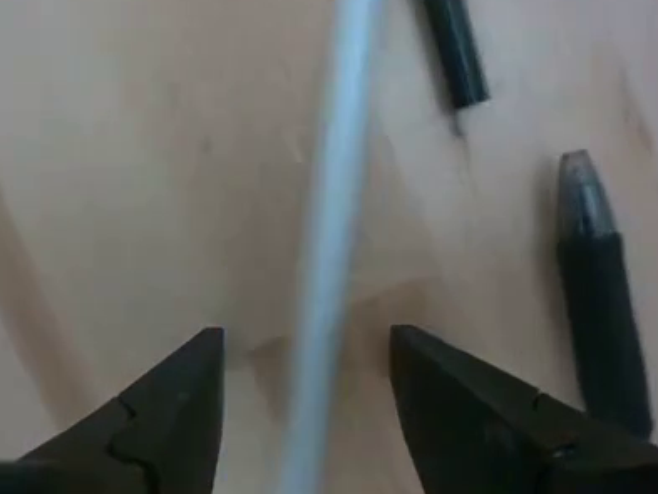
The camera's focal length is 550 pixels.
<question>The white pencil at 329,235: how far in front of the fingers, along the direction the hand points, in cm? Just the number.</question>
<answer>0.6</answer>
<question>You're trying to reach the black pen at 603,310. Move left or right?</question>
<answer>right</answer>
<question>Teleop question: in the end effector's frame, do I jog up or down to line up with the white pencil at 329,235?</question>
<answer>up</answer>
